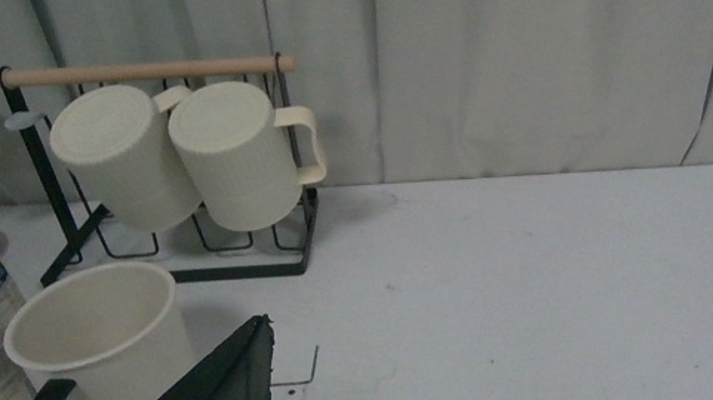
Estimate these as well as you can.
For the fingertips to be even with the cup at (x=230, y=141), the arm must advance 0.302 m.
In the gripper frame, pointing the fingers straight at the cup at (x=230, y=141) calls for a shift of 0.159 m to the left and 0.112 m down.
